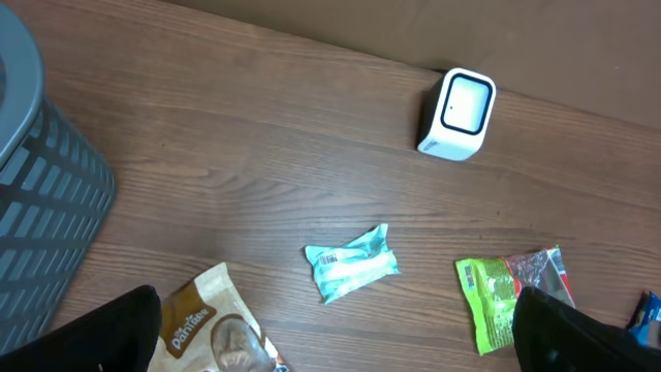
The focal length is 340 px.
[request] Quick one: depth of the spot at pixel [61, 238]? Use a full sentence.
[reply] The spot at pixel [61, 238] lies at roughly 343 mm from the camera.
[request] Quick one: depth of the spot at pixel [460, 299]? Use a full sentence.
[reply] The spot at pixel [460, 299] lies at roughly 528 mm from the camera.
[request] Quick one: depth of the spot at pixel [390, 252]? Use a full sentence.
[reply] The spot at pixel [390, 252] lies at roughly 507 mm from the camera.
